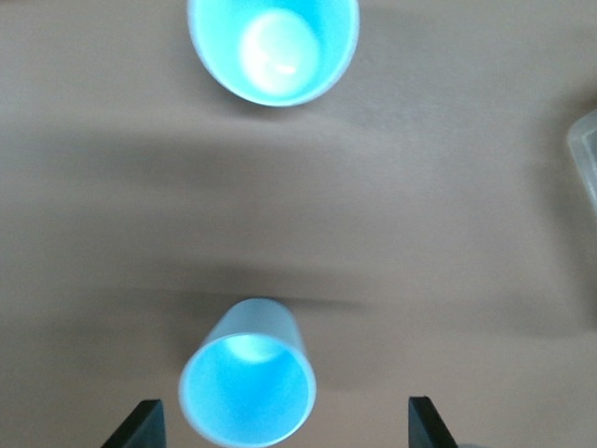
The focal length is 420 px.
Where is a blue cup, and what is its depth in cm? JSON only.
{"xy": [277, 48], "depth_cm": 26.4}
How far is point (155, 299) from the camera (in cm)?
31.1
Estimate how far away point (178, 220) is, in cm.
29.6
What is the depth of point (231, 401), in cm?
28.3
